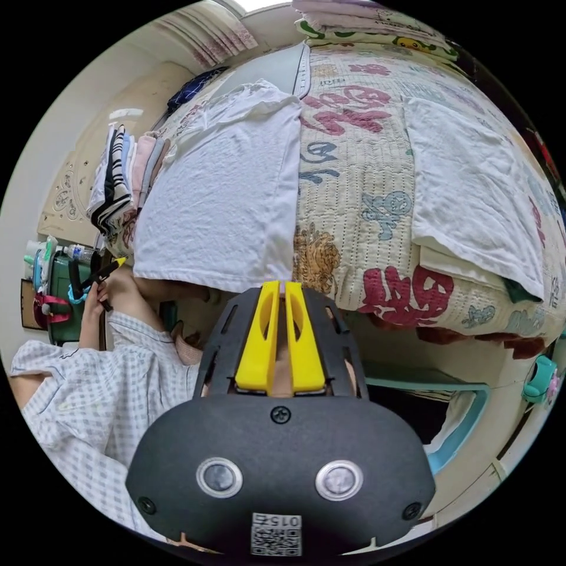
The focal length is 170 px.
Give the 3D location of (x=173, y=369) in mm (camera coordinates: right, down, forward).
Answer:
(-333, 251, 411)

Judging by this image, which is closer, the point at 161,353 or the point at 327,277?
the point at 327,277

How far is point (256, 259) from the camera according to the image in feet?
0.822

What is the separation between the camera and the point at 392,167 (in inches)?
7.23

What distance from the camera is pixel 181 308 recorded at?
1.097 metres

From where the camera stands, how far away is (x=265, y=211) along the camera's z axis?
251 mm

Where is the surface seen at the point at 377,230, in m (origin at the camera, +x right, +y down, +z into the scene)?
(0.136, -0.080, 0.202)

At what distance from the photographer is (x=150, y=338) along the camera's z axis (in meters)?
0.492

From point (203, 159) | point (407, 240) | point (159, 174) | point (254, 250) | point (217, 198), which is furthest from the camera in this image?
point (159, 174)

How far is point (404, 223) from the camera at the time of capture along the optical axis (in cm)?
18.2

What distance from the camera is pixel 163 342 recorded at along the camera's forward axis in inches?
20.72

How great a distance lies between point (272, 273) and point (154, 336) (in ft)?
1.900

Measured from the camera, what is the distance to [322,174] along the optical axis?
0.229 meters

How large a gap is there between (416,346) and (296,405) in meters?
0.811

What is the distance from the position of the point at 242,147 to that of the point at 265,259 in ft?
0.912

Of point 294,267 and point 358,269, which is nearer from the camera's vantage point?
point 358,269

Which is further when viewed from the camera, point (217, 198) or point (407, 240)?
point (217, 198)

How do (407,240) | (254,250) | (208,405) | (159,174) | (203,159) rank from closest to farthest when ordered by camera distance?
(208,405)
(407,240)
(254,250)
(203,159)
(159,174)

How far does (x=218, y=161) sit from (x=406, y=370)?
38.56 inches

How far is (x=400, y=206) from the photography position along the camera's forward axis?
0.601ft

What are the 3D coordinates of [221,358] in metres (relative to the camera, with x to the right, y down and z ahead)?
(-0.027, 0.032, 0.068)

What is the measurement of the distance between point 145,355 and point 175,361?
6.85 inches

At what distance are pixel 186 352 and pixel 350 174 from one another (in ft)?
2.303
